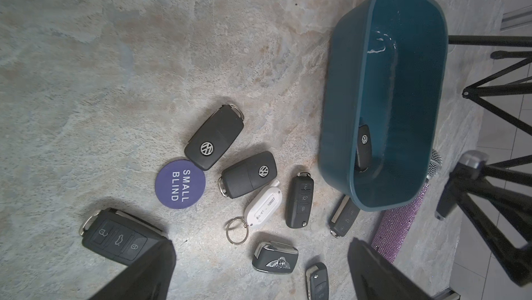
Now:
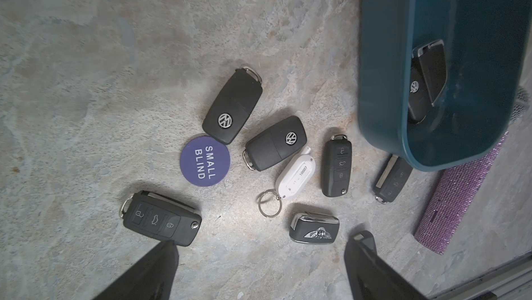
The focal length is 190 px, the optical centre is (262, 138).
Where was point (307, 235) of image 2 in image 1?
[268, 264]
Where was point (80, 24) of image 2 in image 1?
[82, 41]
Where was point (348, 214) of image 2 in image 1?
[307, 246]
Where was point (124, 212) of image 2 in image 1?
[85, 229]
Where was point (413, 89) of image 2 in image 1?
[363, 141]
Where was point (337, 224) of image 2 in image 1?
[296, 255]
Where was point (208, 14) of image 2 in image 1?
[205, 54]
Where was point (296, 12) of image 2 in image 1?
[278, 67]
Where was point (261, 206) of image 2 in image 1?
[228, 232]
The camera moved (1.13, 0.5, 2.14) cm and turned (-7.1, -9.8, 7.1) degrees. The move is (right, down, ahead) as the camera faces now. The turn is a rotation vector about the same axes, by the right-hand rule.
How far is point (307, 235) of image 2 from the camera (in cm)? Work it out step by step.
Same point in image 1: (268, 264)
Lens distortion: small, but non-square pixels can throw off triangulation
Depth by eye ≈ 21.6 cm
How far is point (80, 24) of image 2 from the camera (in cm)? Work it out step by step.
Same point in image 1: (82, 41)
Lens distortion: small, but non-square pixels can throw off triangulation
Depth by eye ≈ 13.9 cm
